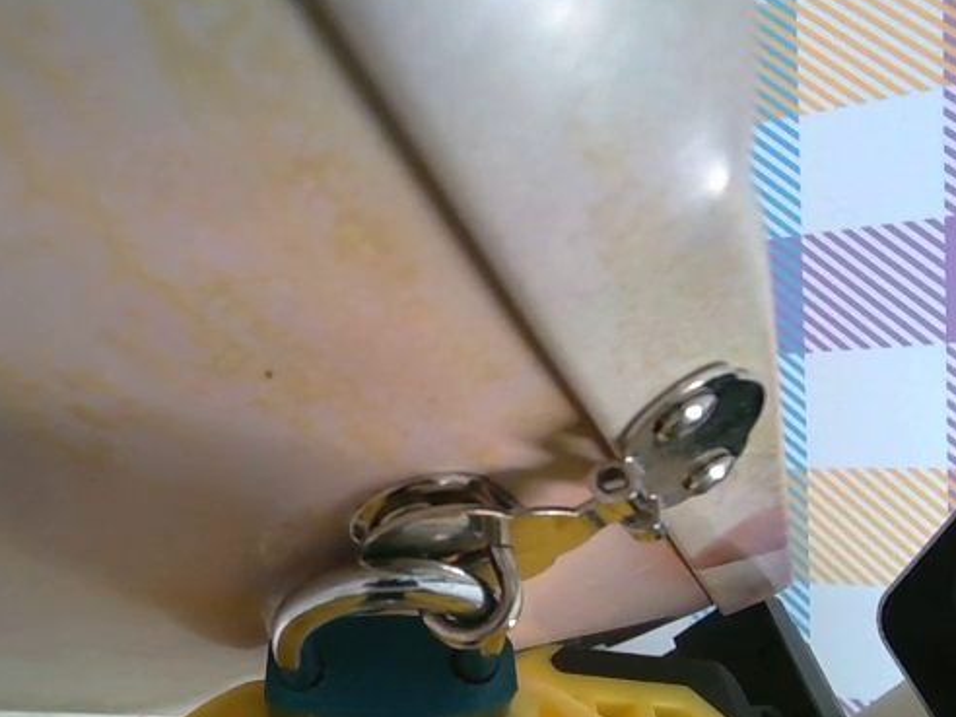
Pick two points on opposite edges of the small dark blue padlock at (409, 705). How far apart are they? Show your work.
Physical span ≈ 2.4 cm
Endpoints: (269, 705), (508, 705)
Span in the image = 508 - 269 = 239 px
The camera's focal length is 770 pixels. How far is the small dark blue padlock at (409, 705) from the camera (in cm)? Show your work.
Distance from the camera = focal length · physical span / span in the image = 770 · 2.4 / 239 = 7.7 cm
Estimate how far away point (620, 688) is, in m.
0.132
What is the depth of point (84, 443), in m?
0.058
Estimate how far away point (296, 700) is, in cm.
7.5
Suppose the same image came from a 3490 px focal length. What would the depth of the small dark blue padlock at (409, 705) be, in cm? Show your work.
Distance from the camera = focal length · physical span / span in the image = 3490 · 2.4 / 239 = 35.0 cm
